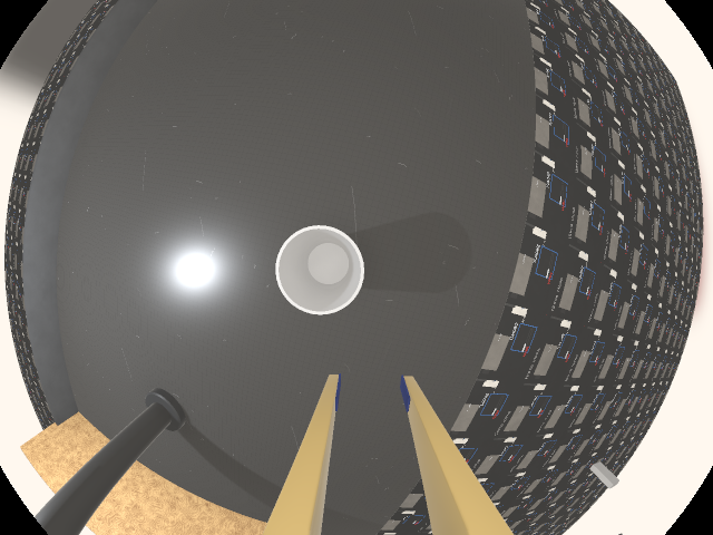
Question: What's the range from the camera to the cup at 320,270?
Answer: 311 mm

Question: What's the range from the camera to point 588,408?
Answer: 1050 mm

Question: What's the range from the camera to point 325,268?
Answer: 311 mm

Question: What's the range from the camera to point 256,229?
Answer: 309 mm

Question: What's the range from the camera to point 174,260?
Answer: 311 mm

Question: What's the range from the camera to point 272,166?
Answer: 302 mm

